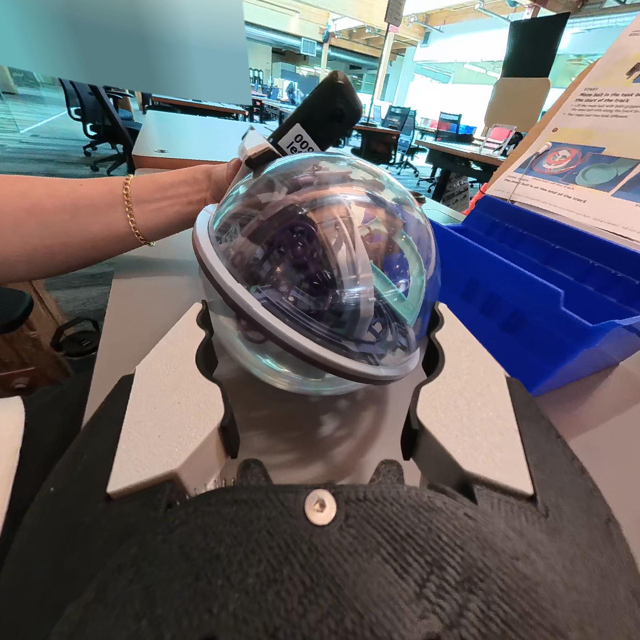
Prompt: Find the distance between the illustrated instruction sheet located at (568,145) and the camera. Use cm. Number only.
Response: 37.2

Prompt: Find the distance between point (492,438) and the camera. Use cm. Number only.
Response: 6.6

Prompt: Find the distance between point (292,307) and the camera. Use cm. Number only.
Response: 11.2

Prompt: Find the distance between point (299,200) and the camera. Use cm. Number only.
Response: 12.5

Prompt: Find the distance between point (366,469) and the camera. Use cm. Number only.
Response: 17.1

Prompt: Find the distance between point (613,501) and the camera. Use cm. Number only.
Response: 17.9

